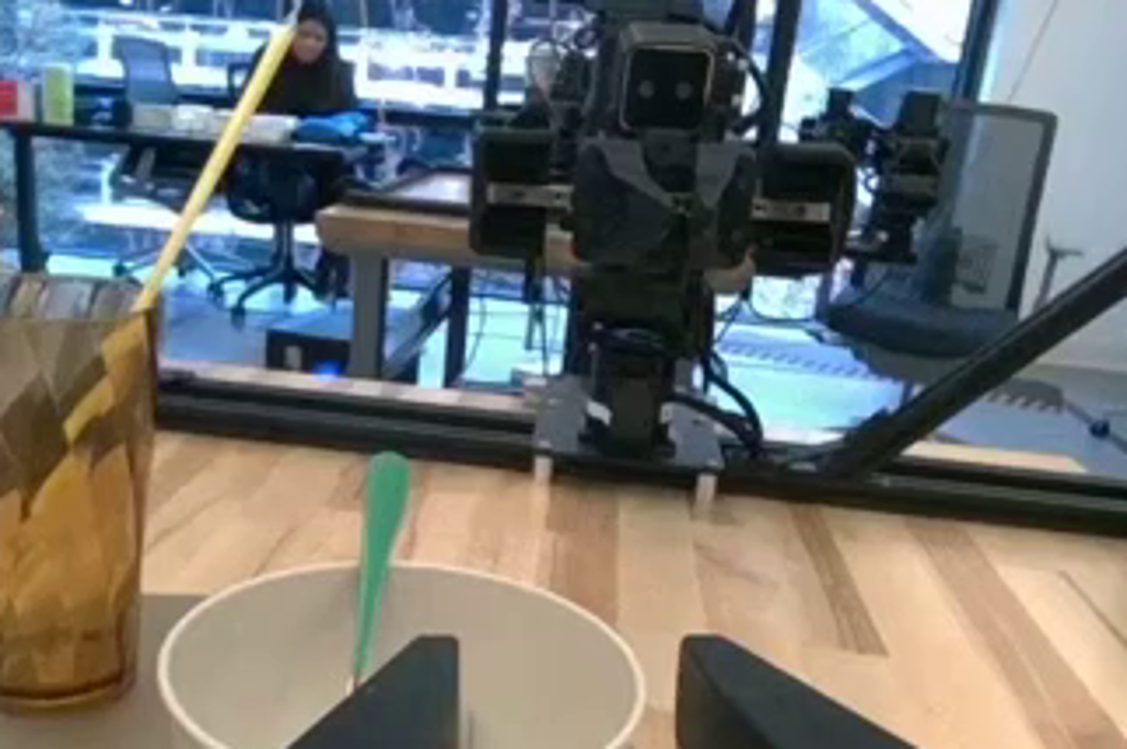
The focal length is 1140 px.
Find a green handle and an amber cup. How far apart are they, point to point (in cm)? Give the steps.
Green handle: pixel (390, 470), depth ≈ 44.4 cm
Amber cup: pixel (33, 344), depth ≈ 38.6 cm
Difference across the image ≈ 12.5 cm
Depth difference = 44.4 - 38.6 = 5.8 cm
Distance = √(difference across the image² + depth difference²) = √(12.5² + 5.8²) = 13.8 cm
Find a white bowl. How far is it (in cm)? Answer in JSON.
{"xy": [250, 673], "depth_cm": 39.4}
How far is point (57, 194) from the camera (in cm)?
435.7
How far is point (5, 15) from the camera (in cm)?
434.0
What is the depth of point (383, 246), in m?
1.914
